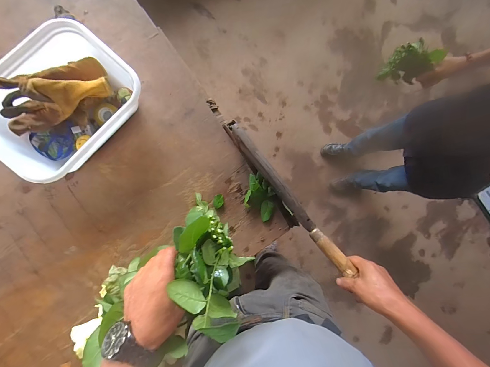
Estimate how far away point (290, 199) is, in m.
0.52
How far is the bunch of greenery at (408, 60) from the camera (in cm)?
62.0
